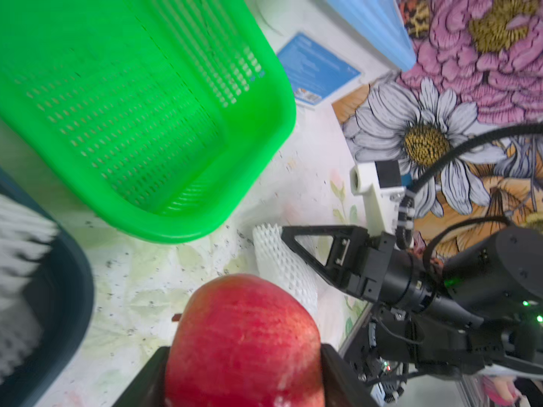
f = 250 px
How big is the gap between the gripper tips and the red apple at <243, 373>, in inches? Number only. 1.1
